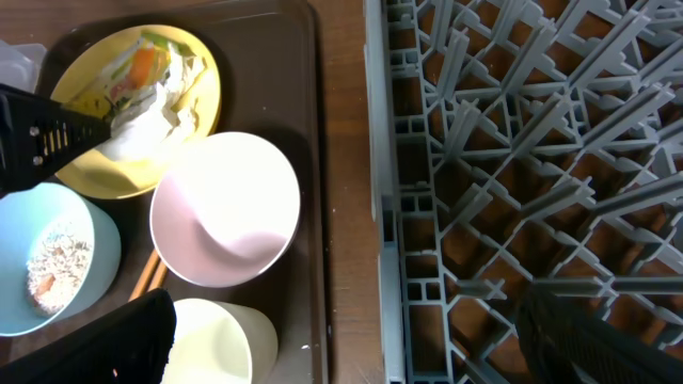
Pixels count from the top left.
The pink bowl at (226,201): how far in front of the fingers, along the direction the hand points? Reply in plain English. About 20 cm along the axis.
The yellow plate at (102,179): how far in front of the fingers, along the direction the hand points? Reply in plain English. About 23 cm along the axis.
Is the pink bowl right of the gripper or left of it? Reply in plain English. Left.
For alignment with the yellow plate, would you move the gripper left or right? Reply in plain English. Looks like left.
